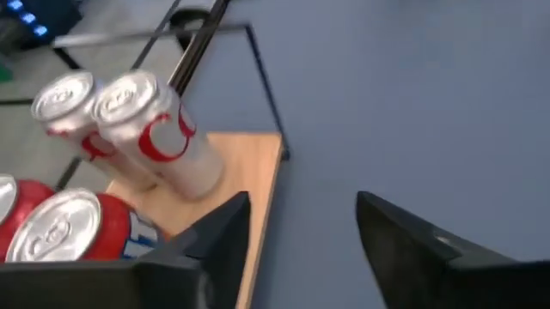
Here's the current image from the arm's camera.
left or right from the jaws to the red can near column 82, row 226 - left
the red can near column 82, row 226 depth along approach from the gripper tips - 3.4 centimetres
